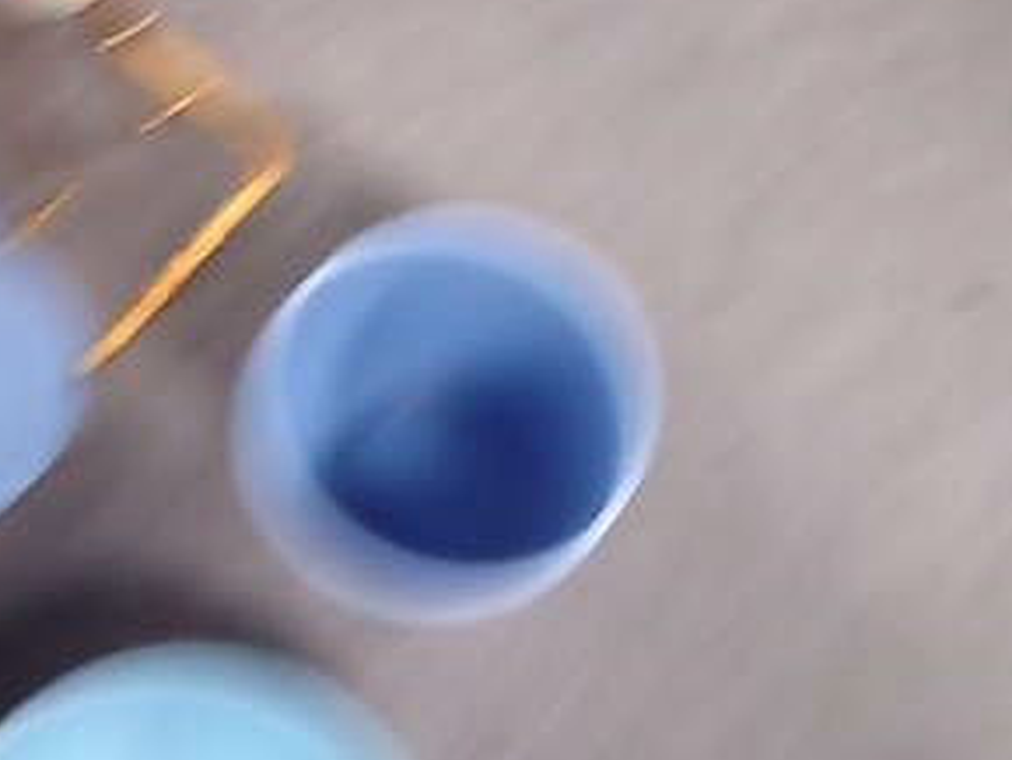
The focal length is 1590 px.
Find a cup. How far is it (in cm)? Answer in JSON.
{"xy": [449, 401], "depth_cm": 39.4}
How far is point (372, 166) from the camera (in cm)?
45.7
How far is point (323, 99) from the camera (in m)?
0.46
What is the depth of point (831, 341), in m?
0.46
